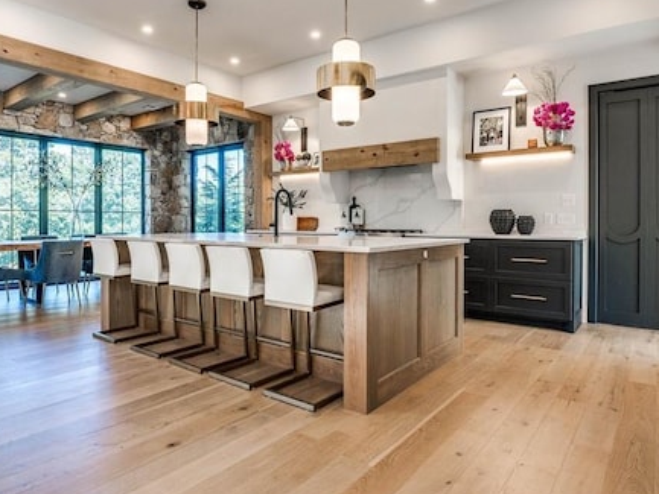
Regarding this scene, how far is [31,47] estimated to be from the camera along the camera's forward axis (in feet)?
15.1

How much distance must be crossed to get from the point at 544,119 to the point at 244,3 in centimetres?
314

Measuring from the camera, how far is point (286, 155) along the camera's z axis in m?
6.62

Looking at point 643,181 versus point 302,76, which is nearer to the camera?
point 643,181

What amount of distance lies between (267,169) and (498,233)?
3.48 m

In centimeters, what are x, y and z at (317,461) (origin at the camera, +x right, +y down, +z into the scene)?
(-5, 91, 211)

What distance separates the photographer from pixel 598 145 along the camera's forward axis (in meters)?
4.70

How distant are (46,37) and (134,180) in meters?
4.23

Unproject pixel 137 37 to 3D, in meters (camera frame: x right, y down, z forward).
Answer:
(-2.21, -2.42, 5.39)

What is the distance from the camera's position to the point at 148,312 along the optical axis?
4384mm

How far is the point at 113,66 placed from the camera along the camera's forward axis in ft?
17.4

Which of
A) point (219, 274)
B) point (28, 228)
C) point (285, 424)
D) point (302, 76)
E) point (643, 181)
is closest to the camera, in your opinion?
point (285, 424)

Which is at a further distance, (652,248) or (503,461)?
(652,248)

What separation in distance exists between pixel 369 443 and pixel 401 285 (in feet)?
3.09

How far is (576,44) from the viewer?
4.43 metres

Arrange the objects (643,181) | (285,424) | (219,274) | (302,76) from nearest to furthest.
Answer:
(285,424)
(219,274)
(643,181)
(302,76)

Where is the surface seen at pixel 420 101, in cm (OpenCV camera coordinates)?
(100, -162, 528)

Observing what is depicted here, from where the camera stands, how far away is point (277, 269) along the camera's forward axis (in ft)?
9.45

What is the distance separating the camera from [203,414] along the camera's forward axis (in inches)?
102

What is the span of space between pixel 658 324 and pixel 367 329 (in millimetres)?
3396

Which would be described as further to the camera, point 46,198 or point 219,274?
point 46,198

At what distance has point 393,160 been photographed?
5473mm

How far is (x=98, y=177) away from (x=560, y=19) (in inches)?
284
